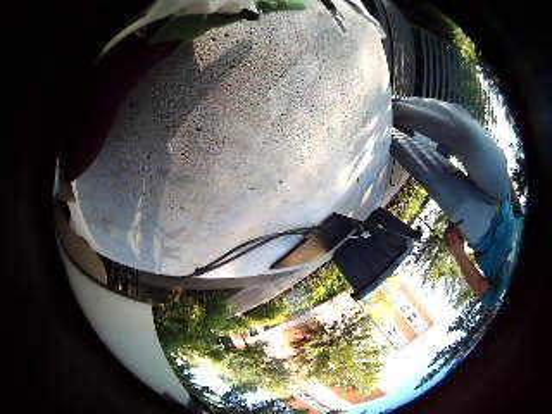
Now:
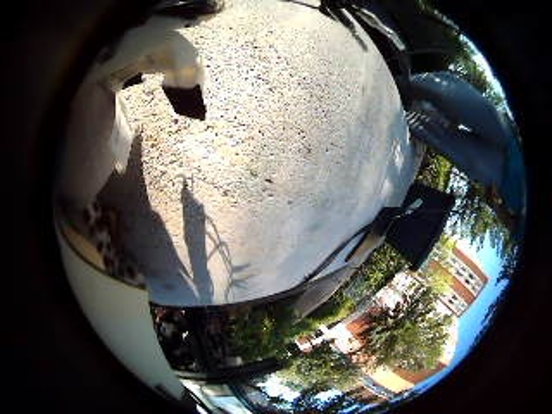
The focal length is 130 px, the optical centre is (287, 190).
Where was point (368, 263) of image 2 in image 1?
[314, 276]
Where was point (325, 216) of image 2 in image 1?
[201, 165]
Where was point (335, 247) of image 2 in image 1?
[243, 241]
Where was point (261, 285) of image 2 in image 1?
[130, 247]
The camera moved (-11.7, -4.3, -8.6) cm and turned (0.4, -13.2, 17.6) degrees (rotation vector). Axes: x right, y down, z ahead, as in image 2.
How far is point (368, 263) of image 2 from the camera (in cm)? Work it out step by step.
Same point in image 1: (314, 276)
Lens distortion: too large to triangulate
Estimated depth ≈ 354.8 cm
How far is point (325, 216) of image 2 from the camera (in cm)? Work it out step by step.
Same point in image 1: (201, 165)
Lens distortion: too large to triangulate
Estimated depth ≈ 20.5 cm
